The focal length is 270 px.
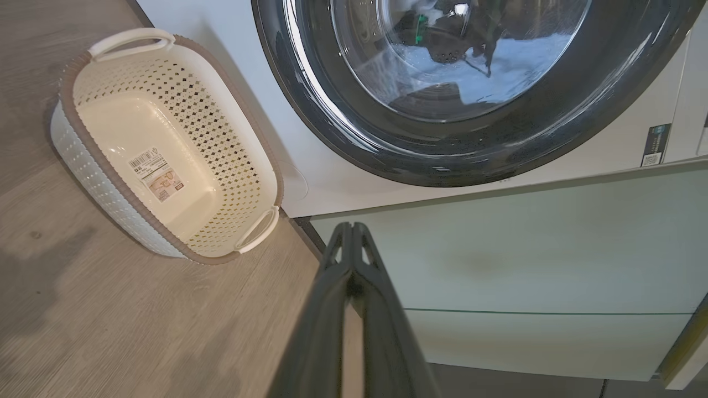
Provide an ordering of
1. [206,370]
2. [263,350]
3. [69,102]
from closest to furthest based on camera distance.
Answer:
[69,102]
[206,370]
[263,350]

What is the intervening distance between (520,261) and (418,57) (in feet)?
1.469

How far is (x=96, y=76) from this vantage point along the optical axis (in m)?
0.297

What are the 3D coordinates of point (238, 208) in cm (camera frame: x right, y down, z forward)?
(-21.0, 3.0, 49.3)

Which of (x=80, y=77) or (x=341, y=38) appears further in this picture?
(x=341, y=38)

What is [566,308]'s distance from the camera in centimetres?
59.8

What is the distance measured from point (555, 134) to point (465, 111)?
11.6 cm

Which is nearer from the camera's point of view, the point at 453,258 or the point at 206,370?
the point at 206,370

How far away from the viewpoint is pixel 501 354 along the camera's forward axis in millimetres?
822

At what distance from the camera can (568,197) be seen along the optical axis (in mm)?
420

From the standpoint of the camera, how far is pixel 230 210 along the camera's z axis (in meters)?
0.497

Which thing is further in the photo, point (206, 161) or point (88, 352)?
point (206, 161)

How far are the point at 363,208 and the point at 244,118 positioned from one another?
0.927 feet

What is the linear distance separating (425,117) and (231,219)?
37.0 centimetres

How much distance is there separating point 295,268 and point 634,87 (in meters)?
0.687

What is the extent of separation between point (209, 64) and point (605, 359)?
3.748 ft

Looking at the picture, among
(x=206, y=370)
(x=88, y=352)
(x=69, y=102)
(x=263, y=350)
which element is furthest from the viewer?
(x=263, y=350)

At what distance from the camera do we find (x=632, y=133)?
0.336 m

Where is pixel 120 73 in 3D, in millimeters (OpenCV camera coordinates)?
(-306, -156, 340)

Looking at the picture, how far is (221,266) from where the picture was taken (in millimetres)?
507

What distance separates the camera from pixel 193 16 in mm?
402

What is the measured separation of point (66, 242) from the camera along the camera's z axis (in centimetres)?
32.4

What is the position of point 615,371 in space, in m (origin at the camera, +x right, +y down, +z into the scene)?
(0.741, 0.507, 0.718)
